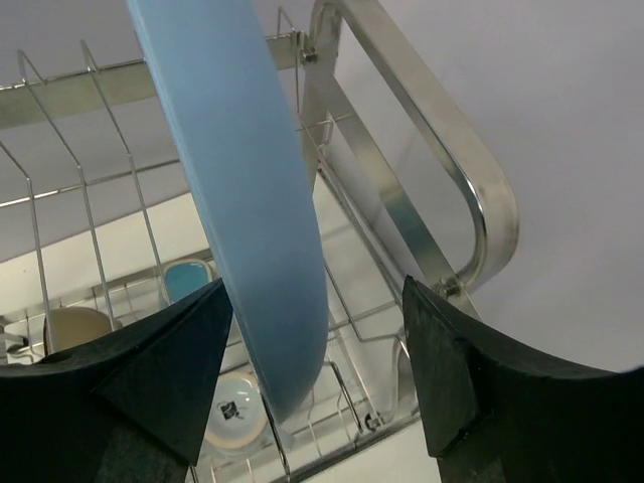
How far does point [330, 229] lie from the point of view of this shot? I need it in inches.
Approximately 24.8 inches.

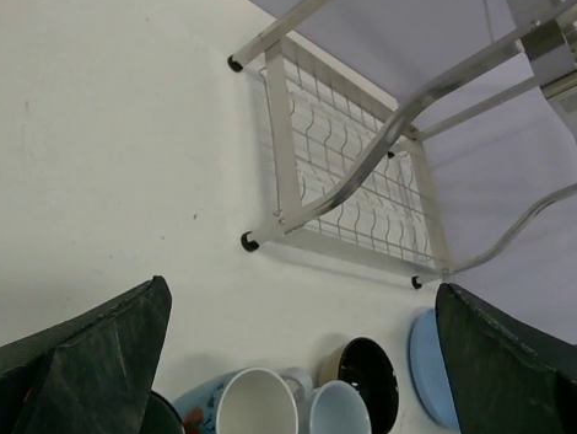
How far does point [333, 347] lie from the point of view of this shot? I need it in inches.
Approximately 23.9 inches.

